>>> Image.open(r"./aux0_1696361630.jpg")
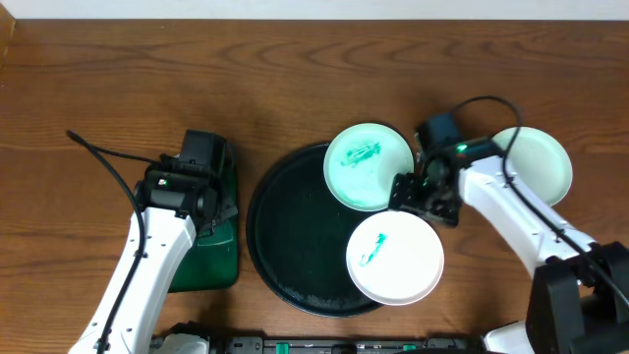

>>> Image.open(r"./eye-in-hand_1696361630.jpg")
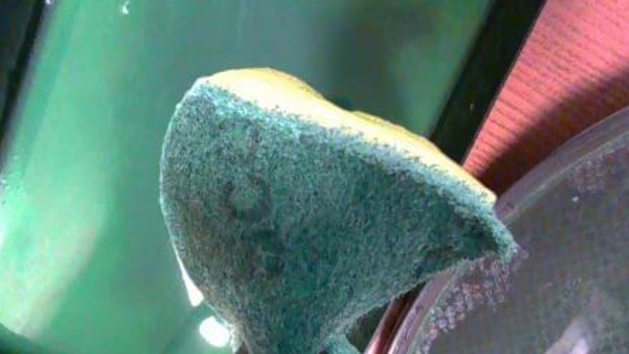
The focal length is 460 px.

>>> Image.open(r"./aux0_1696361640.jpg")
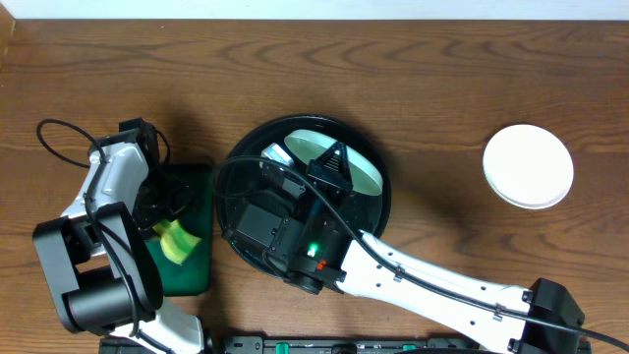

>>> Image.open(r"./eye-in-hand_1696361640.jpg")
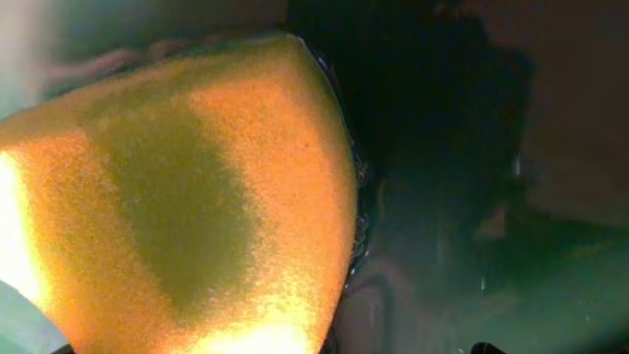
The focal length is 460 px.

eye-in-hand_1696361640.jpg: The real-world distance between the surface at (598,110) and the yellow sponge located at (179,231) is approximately 8 cm.
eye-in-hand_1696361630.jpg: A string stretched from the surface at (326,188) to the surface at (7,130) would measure 19 cm.
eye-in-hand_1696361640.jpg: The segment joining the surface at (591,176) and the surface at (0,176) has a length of 11 cm.
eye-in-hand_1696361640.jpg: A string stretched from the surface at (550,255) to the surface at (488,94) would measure 4 cm.
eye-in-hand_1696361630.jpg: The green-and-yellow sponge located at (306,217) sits 8 cm from the camera.
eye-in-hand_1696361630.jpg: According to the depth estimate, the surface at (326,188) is 8 cm from the camera.
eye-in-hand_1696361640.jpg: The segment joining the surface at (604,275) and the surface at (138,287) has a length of 10 cm.
